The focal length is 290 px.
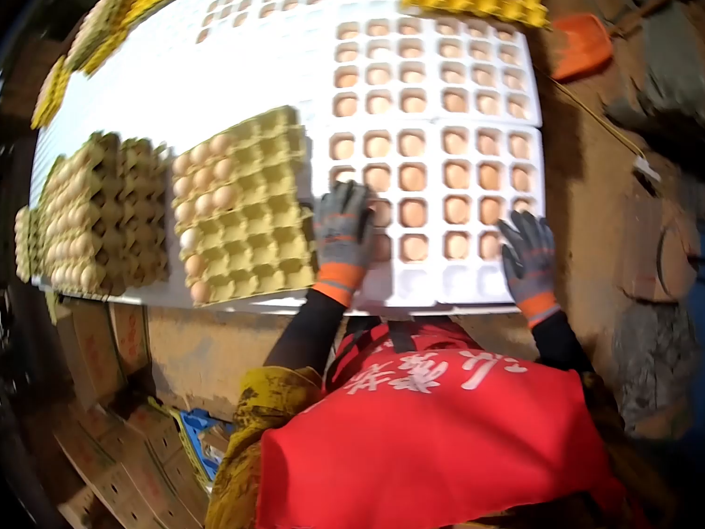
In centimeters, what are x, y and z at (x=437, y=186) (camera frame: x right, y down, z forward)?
(13.0, -12.1, 42.2)

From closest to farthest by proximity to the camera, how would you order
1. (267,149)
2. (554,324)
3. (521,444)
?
(521,444) → (554,324) → (267,149)

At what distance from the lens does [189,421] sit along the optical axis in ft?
5.837

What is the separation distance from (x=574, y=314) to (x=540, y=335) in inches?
50.62

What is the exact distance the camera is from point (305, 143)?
441mm

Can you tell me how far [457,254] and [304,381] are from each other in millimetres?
311

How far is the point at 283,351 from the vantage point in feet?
1.222

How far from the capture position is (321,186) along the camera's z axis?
1.492 feet

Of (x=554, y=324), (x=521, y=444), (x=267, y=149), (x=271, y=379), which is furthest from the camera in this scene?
(x=267, y=149)

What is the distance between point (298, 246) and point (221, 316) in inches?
54.68

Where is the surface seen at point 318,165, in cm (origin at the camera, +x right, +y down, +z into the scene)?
(-5.8, -16.0, 45.0)

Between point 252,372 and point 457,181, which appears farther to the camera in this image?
point 457,181

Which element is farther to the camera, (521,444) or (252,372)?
(252,372)

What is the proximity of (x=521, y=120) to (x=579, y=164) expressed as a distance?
1.186 metres

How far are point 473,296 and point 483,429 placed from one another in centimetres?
30.1

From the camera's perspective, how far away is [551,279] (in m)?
0.348

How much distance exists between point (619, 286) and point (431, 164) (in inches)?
61.68

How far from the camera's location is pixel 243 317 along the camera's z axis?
163.7 centimetres

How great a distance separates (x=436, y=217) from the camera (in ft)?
1.411

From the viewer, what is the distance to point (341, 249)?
0.382 m

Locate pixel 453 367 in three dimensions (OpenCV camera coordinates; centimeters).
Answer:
(9.7, 10.2, 25.9)

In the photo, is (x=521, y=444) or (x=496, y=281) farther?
(x=496, y=281)

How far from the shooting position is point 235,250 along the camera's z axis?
476 millimetres
